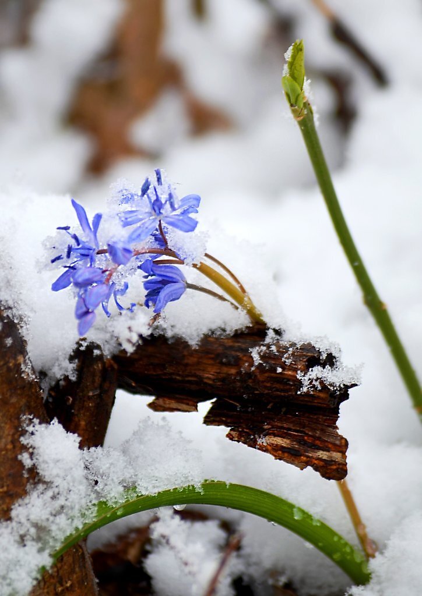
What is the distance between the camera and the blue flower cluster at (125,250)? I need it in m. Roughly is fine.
0.19 m
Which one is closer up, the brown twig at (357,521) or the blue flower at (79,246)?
The blue flower
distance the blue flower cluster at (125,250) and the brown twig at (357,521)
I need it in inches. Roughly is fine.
4 in
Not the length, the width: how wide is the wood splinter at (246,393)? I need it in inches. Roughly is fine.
1 in
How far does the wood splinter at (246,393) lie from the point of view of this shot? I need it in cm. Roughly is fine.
22 cm
